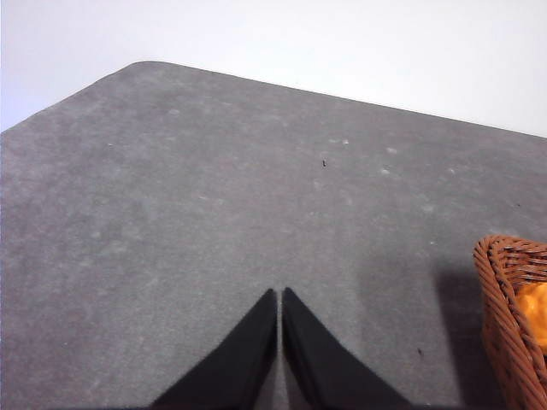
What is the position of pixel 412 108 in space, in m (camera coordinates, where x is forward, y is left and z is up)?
(0.726, -0.238, 0.180)

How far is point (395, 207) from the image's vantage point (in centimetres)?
42.6

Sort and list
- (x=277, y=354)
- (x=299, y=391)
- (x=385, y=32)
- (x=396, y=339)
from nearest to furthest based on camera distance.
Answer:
(x=299, y=391) < (x=277, y=354) < (x=396, y=339) < (x=385, y=32)

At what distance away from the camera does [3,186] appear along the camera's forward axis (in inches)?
13.35

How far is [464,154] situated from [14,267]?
57.1 centimetres

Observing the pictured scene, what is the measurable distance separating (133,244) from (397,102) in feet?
1.882

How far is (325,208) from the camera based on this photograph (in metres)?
0.400

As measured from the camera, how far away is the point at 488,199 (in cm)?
47.7

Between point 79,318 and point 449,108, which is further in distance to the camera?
point 449,108

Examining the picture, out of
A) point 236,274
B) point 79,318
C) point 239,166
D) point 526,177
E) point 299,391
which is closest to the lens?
point 299,391

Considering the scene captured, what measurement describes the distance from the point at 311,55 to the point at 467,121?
318 millimetres

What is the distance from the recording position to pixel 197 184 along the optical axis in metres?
0.396

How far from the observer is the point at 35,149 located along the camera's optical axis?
39.8 centimetres

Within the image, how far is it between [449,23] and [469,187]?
1.042ft

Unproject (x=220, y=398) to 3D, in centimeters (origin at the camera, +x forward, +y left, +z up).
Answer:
(7.0, 1.1, -3.5)

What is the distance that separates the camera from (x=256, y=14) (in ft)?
2.179

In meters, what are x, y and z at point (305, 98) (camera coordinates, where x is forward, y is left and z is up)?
(0.691, -0.037, 0.189)

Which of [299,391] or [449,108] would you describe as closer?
[299,391]

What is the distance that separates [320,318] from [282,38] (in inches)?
21.60

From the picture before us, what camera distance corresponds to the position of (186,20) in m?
0.678

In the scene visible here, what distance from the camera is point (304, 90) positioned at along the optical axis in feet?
2.391

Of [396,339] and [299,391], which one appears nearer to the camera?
[299,391]

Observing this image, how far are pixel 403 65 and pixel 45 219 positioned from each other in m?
0.605
